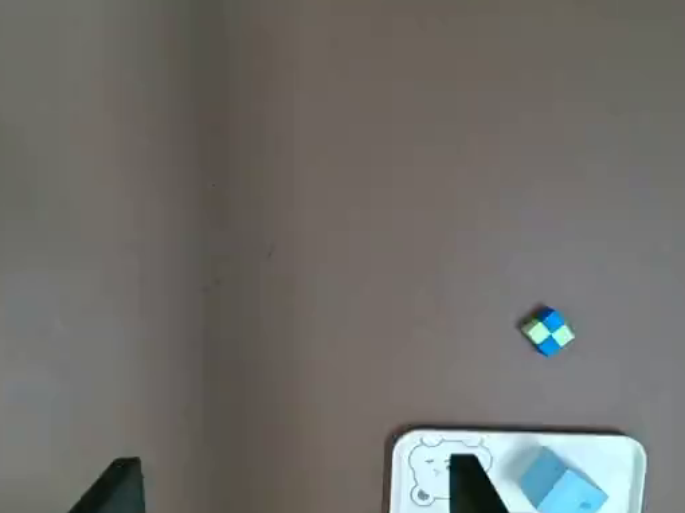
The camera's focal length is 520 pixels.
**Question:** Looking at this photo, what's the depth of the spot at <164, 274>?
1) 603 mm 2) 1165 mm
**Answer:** 1)

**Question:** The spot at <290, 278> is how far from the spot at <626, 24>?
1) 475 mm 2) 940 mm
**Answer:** 1)

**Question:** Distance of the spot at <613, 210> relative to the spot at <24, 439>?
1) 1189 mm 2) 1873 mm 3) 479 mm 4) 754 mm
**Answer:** 4)

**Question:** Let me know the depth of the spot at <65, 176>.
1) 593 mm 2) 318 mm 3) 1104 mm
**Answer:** 1)

